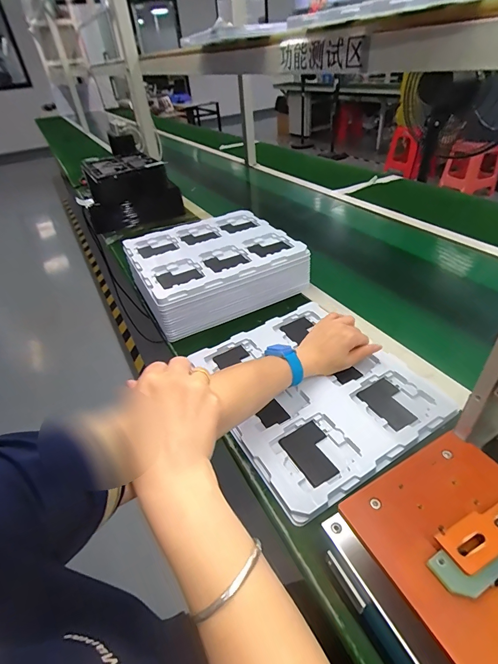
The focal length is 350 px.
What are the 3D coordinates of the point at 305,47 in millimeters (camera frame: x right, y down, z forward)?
(88, -443, 540)

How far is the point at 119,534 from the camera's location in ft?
1.839

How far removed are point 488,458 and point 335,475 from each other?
0.167 m

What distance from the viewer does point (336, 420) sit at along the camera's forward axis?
18.64 inches

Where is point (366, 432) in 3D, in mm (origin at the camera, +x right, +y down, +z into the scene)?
(153, 131, 453)

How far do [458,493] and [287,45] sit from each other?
2.187 feet

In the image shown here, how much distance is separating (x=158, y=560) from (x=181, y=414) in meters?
0.447

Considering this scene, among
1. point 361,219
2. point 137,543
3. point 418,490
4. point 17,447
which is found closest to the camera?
point 17,447

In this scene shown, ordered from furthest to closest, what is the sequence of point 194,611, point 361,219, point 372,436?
point 361,219, point 372,436, point 194,611

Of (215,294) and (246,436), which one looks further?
(215,294)

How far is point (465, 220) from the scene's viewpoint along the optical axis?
1.136 m

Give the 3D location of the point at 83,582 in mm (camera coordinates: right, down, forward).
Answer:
(-114, 173, 239)

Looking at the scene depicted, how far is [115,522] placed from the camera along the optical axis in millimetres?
562

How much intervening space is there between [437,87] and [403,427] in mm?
1144

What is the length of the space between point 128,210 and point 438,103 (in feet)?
3.509

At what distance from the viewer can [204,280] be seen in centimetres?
63.2

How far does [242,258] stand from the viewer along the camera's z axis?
70.4 cm

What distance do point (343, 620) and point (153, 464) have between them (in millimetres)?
243

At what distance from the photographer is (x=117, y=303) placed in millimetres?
2214

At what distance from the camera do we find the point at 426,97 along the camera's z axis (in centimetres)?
111.3

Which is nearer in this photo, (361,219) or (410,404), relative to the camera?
(410,404)

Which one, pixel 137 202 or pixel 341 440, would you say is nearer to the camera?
pixel 341 440

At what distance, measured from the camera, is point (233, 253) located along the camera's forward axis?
2.376ft
